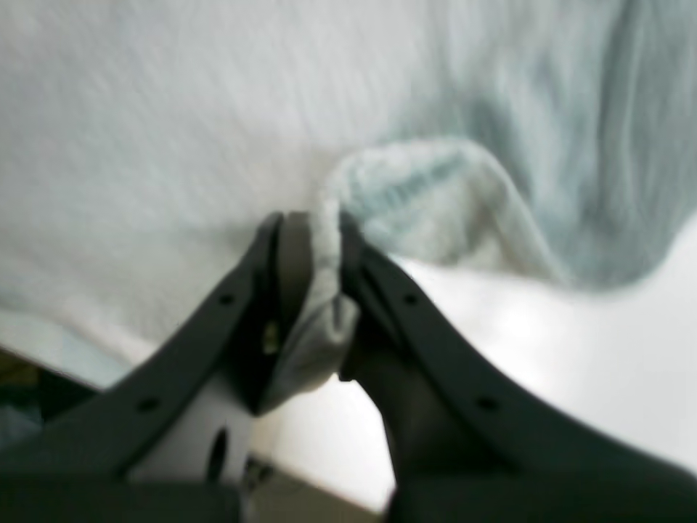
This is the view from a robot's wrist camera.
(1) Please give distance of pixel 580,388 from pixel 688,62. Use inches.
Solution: 4.6
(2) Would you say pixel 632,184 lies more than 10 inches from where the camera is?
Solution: no
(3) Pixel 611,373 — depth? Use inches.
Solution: 6.1
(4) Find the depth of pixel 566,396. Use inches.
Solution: 6.3
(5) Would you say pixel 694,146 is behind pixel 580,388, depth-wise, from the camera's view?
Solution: no
